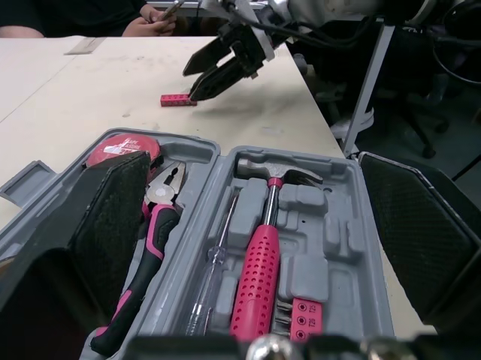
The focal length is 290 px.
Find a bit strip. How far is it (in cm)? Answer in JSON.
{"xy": [300, 319], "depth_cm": 15.5}
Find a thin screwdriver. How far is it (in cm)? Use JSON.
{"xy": [214, 270], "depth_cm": 18.5}
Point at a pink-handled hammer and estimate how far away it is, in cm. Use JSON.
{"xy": [260, 278], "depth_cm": 17.0}
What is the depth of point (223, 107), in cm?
37.8
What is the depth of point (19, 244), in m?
0.20
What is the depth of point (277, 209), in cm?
22.3
